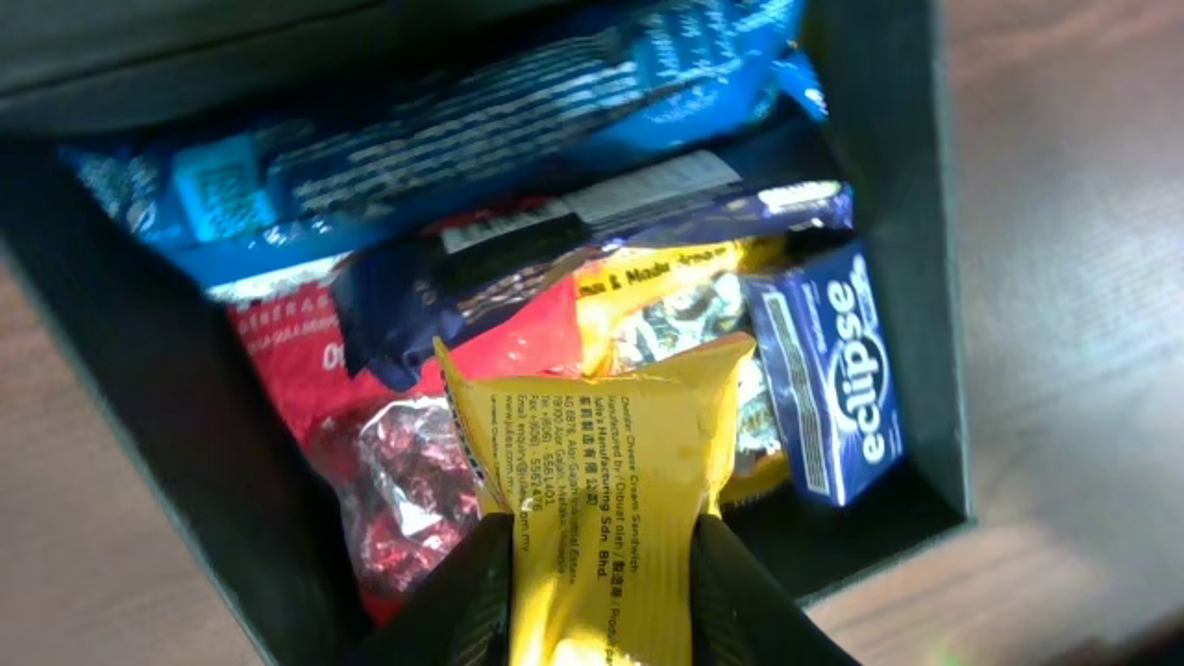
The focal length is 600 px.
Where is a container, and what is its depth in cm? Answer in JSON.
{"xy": [145, 339], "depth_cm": 12.9}
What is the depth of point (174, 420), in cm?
13.0
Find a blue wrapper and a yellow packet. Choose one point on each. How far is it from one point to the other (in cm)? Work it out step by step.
Blue wrapper: at (811, 304), depth ≈ 17.1 cm
Yellow packet: at (598, 452), depth ≈ 9.0 cm
Gap in the image plane ≈ 6.6 cm
Depth gap = 17.1 - 9.0 = 8.1 cm
Total distance = √(gap in the image plane² + depth gap²) = √(6.6² + 8.1²) = 10.4 cm
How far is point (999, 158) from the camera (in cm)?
24.6
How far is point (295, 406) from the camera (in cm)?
16.7
